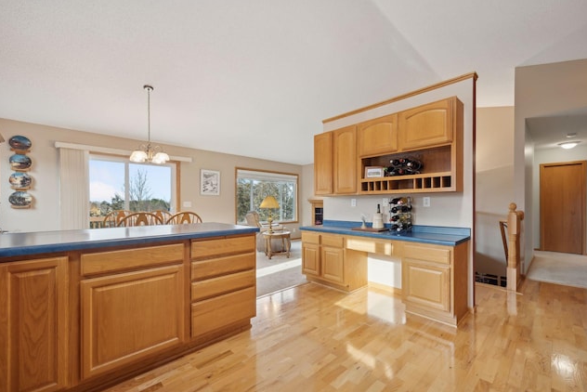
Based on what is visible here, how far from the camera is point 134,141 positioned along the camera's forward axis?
5.00 metres

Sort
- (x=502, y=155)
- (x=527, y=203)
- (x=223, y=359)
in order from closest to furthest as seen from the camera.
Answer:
(x=223, y=359) → (x=527, y=203) → (x=502, y=155)

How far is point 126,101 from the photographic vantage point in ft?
11.4

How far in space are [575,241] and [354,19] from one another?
670 centimetres

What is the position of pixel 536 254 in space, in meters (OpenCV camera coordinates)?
(5.12, 1.24, 5.42)

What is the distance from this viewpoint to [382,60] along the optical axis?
2860mm

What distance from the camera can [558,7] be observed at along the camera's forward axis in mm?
2274

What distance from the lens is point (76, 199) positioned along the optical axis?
4238 mm

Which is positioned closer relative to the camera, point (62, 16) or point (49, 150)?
point (62, 16)

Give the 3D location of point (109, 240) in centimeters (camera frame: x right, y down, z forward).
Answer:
(-112, 27, 157)

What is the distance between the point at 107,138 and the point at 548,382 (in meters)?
6.25

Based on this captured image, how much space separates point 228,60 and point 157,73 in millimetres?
843

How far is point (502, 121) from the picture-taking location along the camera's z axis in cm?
472

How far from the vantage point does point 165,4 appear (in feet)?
6.58

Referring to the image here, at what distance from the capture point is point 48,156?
4091 millimetres

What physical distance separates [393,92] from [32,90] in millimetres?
4487

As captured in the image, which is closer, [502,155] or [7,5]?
[7,5]

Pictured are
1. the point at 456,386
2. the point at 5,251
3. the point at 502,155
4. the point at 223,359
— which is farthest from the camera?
the point at 502,155

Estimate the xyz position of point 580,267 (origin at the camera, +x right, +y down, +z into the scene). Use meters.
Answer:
(4.75, 1.19, 4.26)

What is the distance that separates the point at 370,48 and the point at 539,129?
363cm

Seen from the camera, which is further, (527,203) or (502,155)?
(502,155)

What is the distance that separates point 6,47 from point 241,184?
491 cm

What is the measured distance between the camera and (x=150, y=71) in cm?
286
